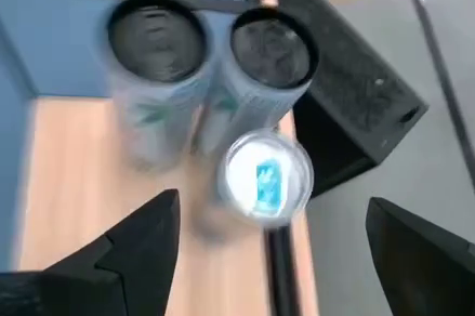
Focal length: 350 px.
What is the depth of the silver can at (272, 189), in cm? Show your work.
Physical span ≈ 5.3 cm
Edges: (216, 176), (308, 198)
Span in the image = √((308 - 216)² + (198 - 176)²) = 95 px
Depth = focal length × physical span / span in the image = 350 × 5.3 / 95 = 19.5 cm
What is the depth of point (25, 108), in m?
0.34
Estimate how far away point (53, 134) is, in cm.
29.5
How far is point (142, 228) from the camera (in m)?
0.08
